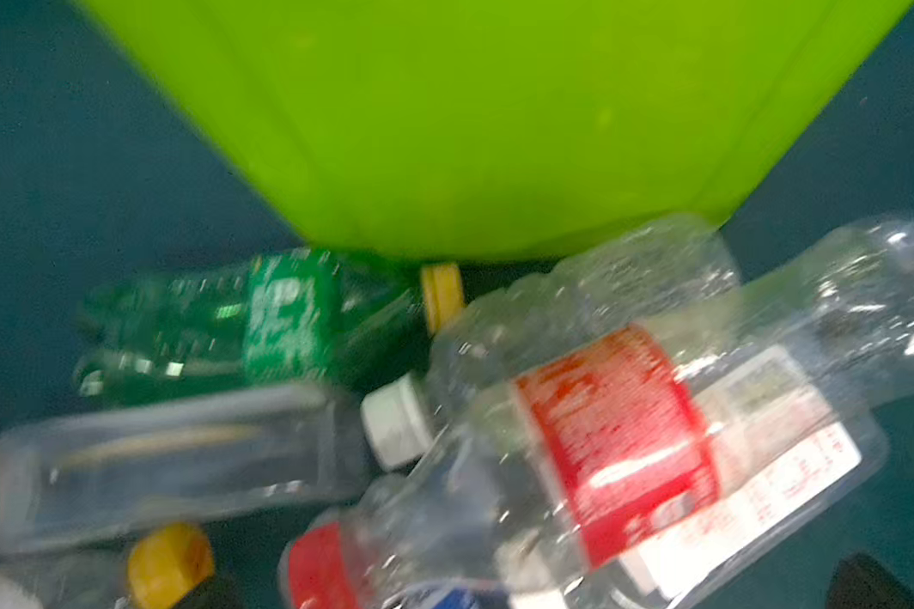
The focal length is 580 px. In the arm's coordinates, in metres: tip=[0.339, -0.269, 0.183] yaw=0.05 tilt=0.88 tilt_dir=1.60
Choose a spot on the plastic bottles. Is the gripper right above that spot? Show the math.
Plastic bottles: pixel (604, 437)
Going straight down, the gripper lands at: (514, 564)
Error right in the image ≈ 0.026 m
Error up in the image ≈ 0.031 m
Image right, in the arm's axes = (cos(yaw), sin(yaw)) = (cos(0.05), sin(0.05)) = (0.999, 0.050)
Image up, in the arm's axes = (-sin(yaw), cos(yaw)) = (-0.050, 0.999)
Move = error right × image right + error up × image up = 0.026 × (0.999, 0.050) + 0.031 × (-0.050, 0.999) = (0.024, 0.032) m
Goal = tip + move = (0.339, -0.269) + (0.024, 0.032) = (0.363, -0.237) m
Length of the move = √(0.024² + 0.032²) = 0.040 m
Lined up (within 0.02 m)? 0.040 ≥ 0.02, so no
